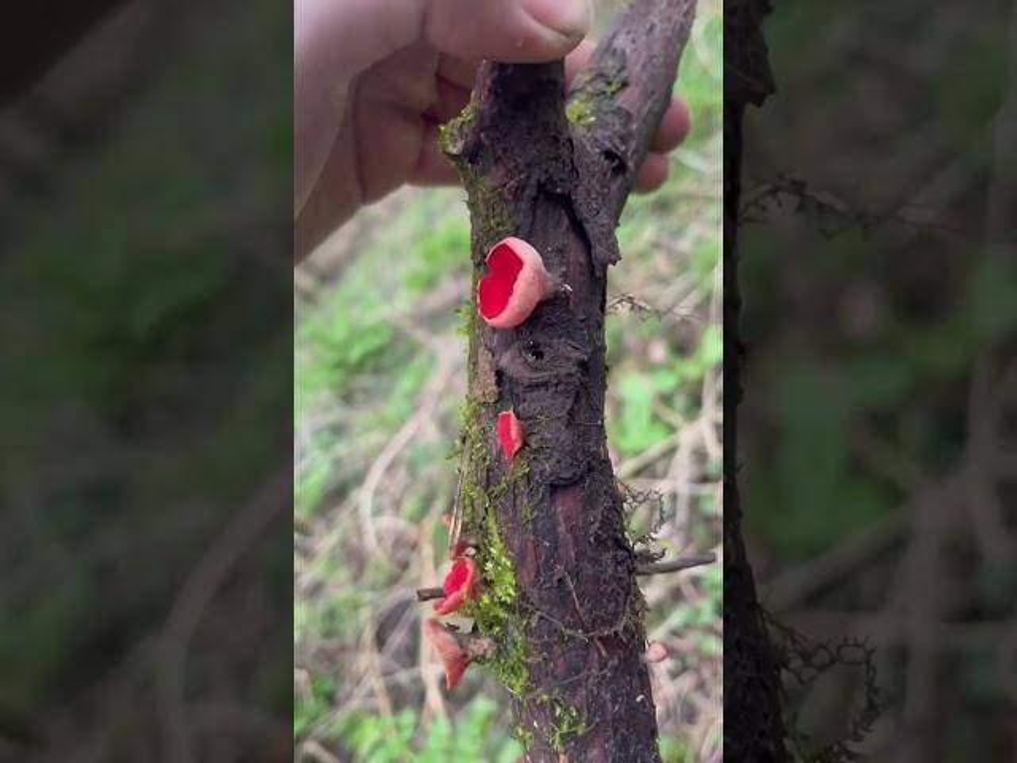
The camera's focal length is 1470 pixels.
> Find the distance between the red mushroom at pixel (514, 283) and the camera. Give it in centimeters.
about 39.4 centimeters
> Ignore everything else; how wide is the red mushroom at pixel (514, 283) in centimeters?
about 2.4 centimeters
